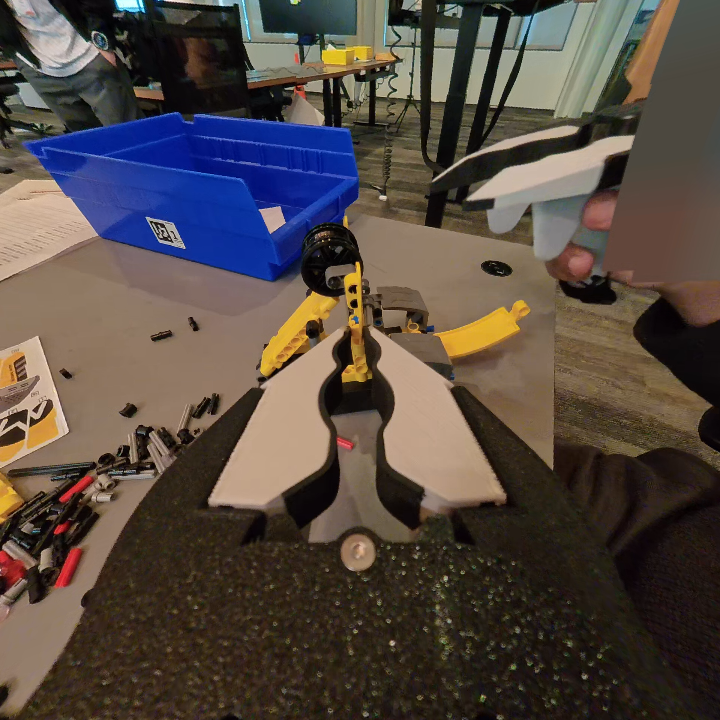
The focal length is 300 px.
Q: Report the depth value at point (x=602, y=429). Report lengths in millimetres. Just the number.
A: 1041
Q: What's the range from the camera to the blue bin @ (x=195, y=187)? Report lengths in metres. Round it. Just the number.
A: 0.26
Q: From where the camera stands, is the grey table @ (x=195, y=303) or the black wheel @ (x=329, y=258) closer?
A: black wheel
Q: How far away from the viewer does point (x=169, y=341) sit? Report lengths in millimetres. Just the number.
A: 263
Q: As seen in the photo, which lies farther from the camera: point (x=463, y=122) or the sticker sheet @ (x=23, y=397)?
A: point (x=463, y=122)
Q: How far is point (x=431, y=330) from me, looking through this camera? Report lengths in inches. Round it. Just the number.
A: 9
